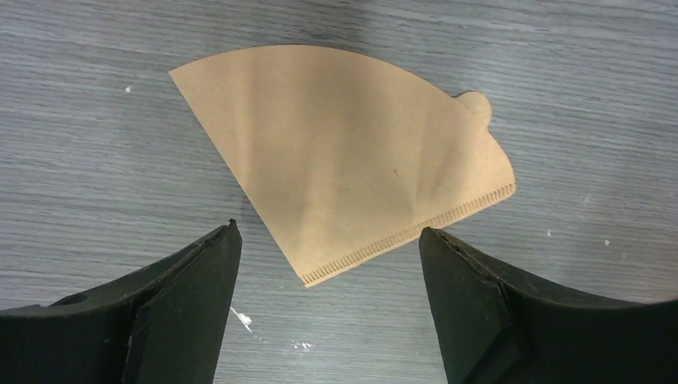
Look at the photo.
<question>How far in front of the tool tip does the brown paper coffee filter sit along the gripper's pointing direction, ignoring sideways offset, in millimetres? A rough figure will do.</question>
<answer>28 mm.</answer>
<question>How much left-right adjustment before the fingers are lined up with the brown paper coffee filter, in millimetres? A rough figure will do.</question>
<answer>Right 15 mm.</answer>
